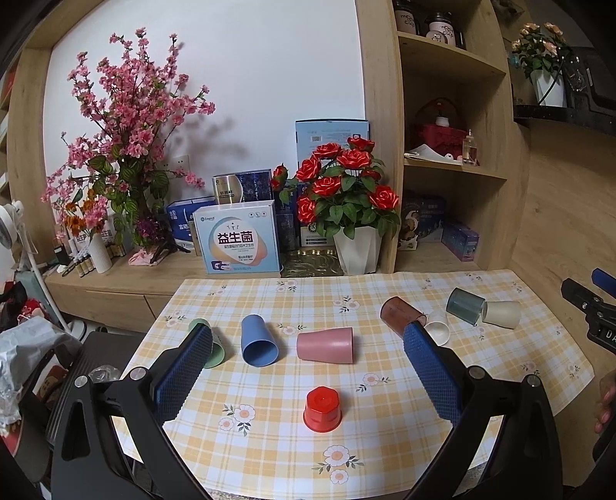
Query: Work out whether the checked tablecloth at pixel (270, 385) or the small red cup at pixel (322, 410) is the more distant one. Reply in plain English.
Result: The checked tablecloth is the more distant one.
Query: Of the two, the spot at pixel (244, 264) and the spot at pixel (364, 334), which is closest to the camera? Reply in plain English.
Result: It looks like the spot at pixel (364, 334) is nearer.
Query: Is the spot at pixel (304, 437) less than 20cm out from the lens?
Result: Nope.
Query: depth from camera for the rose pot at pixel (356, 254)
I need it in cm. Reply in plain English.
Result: Somewhere near 69.7cm.
